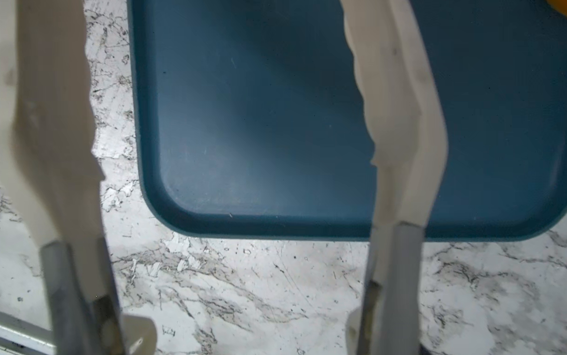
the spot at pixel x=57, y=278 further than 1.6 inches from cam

Yes

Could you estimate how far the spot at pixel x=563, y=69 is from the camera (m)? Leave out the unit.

0.200

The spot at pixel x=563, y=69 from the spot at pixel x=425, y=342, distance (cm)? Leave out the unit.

19.2

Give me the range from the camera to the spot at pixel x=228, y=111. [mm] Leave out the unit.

180

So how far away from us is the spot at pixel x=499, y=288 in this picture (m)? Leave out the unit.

0.250

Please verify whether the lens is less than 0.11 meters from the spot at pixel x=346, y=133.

No

